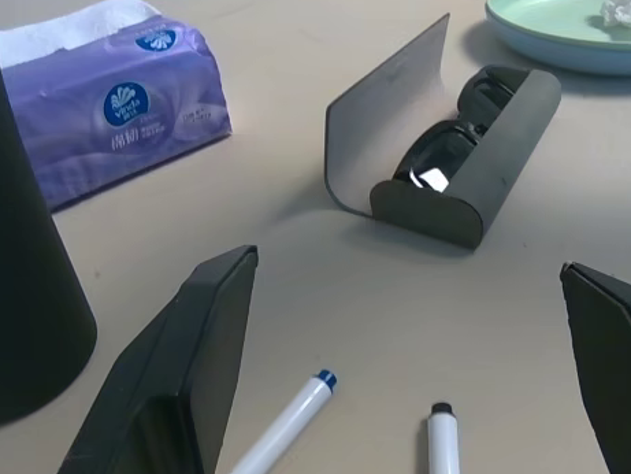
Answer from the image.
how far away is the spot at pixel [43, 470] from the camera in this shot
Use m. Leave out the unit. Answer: 0.188
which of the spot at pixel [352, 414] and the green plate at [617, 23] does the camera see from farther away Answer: green plate at [617, 23]
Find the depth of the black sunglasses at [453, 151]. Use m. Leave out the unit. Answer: 0.272
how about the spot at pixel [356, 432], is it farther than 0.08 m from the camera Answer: Yes.
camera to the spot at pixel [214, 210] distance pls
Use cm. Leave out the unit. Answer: 29.6
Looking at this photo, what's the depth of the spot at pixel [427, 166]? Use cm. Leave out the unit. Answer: 26.4
